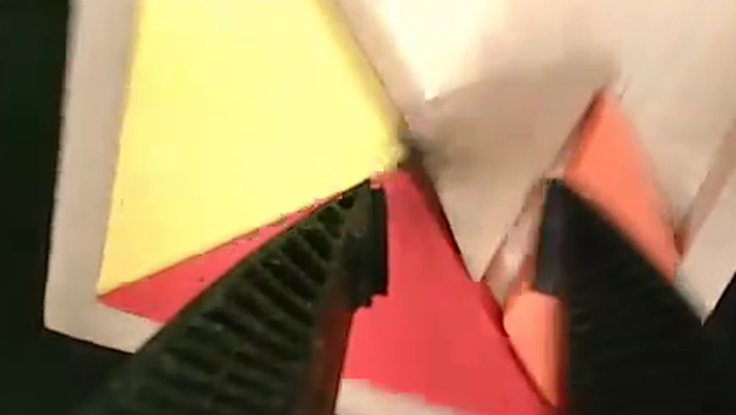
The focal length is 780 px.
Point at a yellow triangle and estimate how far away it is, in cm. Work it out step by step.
Position in the image: (258, 111)
Opposite edges: (137, 31), (365, 61)
Span in pixels = sqrt((365 - 137)^2 + (61 - 31)^2) = 230 px
Real span: about 3.9 cm
Depth = focal length * real span / span in pixels = 780 * 3.9 / 230 = 13.2 cm
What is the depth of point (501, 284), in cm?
15.6
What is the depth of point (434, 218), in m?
0.15
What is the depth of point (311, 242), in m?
0.12
